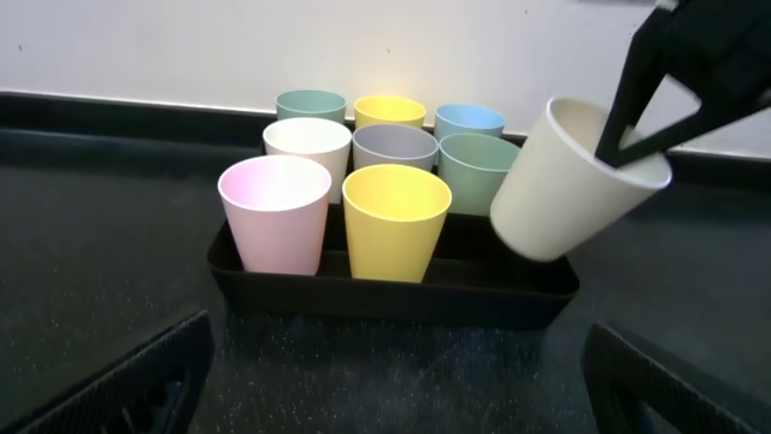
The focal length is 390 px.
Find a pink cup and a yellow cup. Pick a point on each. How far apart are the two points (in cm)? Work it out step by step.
Pink cup: at (274, 186), depth ≈ 29.5 cm
Yellow cup: at (398, 197), depth ≈ 30.3 cm
Gap in the image plane ≈ 9.4 cm
Depth gap = 30.3 - 29.5 = 0.8 cm
Distance = sqrt(gap in the image plane^2 + depth gap^2) = sqrt(9.4^2 + 0.8^2) = 9.4 cm
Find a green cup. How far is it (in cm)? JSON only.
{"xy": [477, 156], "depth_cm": 37.0}
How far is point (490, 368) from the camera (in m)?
0.26
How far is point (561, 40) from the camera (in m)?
0.43
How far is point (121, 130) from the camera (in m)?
0.48
